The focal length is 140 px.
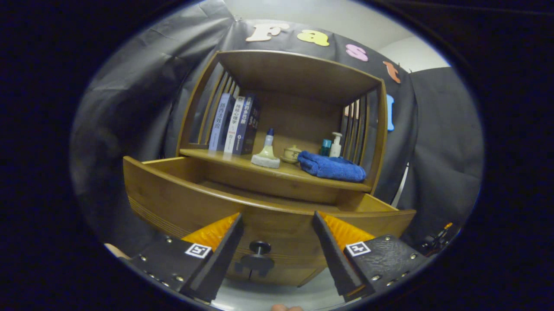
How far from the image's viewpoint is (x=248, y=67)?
1.341ft

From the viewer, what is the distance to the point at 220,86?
45.1cm

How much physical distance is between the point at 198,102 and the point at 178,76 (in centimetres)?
42.4

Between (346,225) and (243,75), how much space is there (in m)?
0.650

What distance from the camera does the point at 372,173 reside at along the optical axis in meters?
0.336

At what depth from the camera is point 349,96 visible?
0.497 metres

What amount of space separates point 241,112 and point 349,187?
0.461m

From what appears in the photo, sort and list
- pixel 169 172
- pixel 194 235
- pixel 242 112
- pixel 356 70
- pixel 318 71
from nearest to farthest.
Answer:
1. pixel 194 235
2. pixel 169 172
3. pixel 356 70
4. pixel 318 71
5. pixel 242 112

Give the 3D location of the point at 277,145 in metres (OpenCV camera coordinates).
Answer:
(-0.016, -0.087, 0.669)

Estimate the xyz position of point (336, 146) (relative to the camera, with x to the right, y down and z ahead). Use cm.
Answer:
(23.9, -7.2, 56.7)

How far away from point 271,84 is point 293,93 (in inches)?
4.80

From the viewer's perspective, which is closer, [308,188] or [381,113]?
[381,113]

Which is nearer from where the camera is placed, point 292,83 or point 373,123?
point 292,83

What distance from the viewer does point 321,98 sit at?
1.975 ft

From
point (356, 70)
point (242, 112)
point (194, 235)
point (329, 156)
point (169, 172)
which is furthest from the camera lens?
point (329, 156)

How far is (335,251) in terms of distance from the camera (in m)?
0.071

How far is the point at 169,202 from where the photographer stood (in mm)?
143

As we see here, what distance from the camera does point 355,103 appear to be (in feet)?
1.660

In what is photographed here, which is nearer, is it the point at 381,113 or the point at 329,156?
the point at 381,113

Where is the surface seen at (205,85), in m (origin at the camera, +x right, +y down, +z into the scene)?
(-0.222, -0.257, 0.317)

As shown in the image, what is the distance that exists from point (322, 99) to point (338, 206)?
559mm

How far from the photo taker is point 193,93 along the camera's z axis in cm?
28.8

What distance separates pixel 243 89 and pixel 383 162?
969mm
